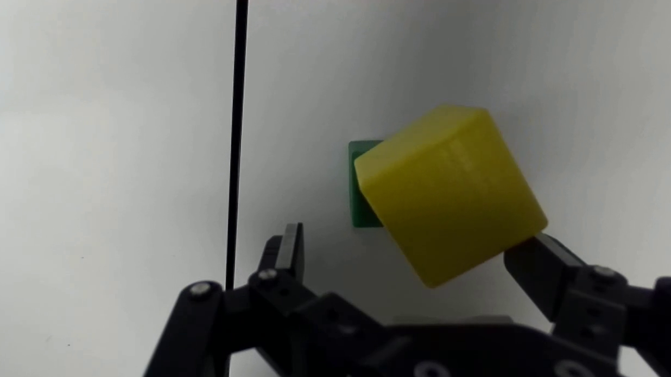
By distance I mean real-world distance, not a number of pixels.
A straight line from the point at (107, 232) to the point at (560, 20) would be 15 inches long.
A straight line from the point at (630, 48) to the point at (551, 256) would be 8 inches long.
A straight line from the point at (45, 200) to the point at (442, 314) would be 13 inches long.
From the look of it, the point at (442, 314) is 12 inches from the camera.
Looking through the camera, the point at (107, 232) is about 12 inches away.
